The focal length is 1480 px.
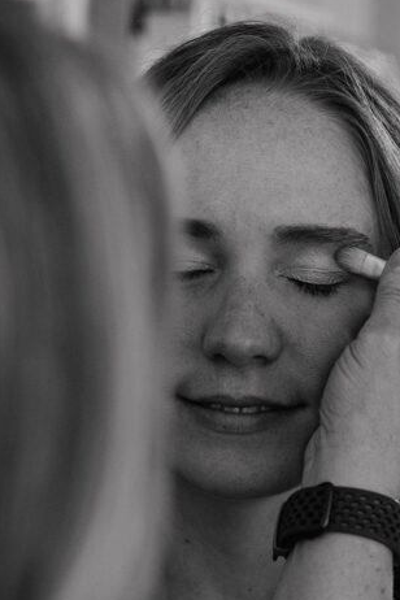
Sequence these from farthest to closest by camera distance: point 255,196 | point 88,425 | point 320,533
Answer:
point 255,196 > point 320,533 > point 88,425

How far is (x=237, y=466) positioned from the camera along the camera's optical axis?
108cm

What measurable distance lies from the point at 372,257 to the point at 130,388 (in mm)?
522

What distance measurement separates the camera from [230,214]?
1.08 m

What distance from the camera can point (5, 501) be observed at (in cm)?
53

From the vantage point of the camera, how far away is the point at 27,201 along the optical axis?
21.3 inches

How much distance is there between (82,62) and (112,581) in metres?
0.20

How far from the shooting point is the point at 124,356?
558 mm

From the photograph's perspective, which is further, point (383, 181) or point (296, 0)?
point (296, 0)

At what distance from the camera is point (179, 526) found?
114 centimetres

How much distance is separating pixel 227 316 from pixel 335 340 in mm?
87

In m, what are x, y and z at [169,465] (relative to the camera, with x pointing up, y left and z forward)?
(-0.12, 0.02, 1.09)

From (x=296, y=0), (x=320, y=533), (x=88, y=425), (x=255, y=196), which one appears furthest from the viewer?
(x=296, y=0)

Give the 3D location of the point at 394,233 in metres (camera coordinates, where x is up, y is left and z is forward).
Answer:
(0.05, -0.15, 1.13)

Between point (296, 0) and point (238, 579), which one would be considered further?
point (296, 0)

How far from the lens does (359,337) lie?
1004 millimetres

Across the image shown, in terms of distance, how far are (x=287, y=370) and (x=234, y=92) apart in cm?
21

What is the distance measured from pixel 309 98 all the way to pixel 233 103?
0.19 ft

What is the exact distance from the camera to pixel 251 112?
43.7 inches

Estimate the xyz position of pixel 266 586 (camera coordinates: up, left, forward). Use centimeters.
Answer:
(-22, -5, 114)

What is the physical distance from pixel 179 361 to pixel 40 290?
0.56m

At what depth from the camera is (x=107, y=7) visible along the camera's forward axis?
7.45ft
